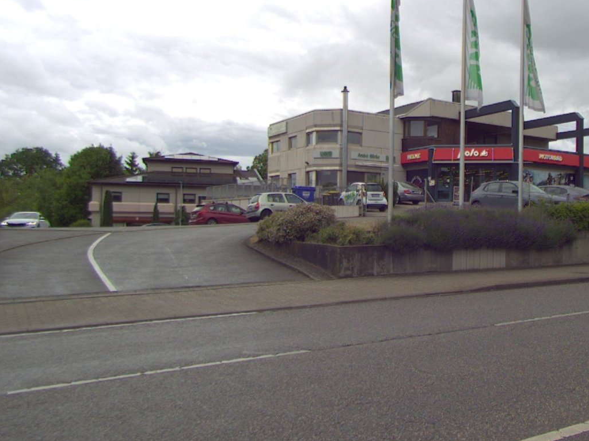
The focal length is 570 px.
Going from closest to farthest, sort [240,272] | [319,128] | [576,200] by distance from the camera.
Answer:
[240,272]
[576,200]
[319,128]

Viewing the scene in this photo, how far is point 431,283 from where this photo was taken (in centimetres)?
1193

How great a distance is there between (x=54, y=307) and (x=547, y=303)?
7.98 metres

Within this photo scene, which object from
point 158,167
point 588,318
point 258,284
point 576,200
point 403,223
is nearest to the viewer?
point 588,318

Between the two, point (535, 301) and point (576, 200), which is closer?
point (535, 301)

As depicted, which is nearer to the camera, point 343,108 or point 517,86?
point 517,86

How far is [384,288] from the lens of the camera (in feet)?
37.4

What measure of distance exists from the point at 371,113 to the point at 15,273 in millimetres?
33111

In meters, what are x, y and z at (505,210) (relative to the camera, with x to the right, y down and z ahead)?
(6.07, -0.27, 15.71)

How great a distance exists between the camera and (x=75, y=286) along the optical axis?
11.1m

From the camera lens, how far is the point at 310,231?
15.2 metres

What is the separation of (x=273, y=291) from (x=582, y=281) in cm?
711

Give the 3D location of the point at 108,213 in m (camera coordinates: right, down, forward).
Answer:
(-20.50, -0.80, 66.35)

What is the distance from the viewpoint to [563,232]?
1621 centimetres

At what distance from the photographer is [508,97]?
126 ft

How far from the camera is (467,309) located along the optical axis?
8720mm

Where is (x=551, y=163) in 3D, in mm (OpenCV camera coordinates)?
(19361, -4140, 40642)

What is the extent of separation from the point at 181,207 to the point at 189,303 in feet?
204

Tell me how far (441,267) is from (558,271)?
2.97 meters

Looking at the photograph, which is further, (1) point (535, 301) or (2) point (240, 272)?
(2) point (240, 272)

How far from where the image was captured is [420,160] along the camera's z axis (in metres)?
41.7

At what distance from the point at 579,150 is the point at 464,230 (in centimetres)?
3227

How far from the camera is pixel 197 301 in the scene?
10074mm
